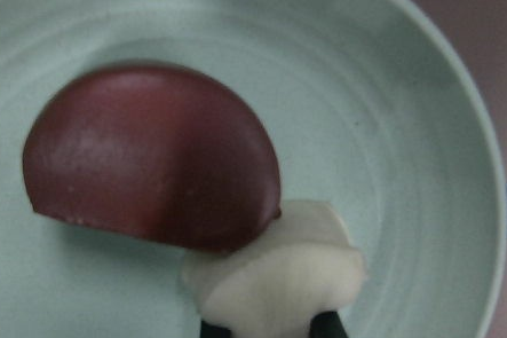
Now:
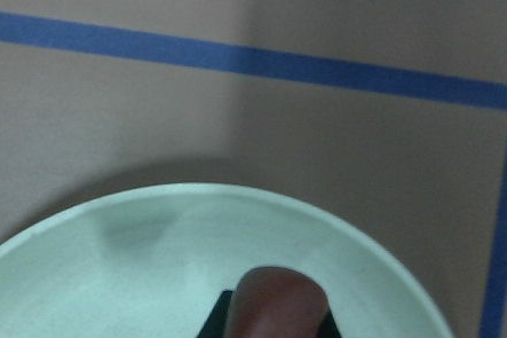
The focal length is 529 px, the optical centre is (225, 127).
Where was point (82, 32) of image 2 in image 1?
out of view
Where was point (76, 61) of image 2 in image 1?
out of view
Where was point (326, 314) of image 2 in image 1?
on the gripper
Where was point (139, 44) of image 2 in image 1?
out of view
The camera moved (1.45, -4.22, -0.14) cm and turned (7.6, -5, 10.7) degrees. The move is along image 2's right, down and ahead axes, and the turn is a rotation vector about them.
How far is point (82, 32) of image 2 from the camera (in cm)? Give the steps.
In image 1: out of view, so can't triangulate
Estimated depth ≈ 18.2 cm
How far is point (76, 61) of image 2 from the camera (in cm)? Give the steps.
In image 1: out of view, so can't triangulate
Estimated depth ≈ 18.2 cm
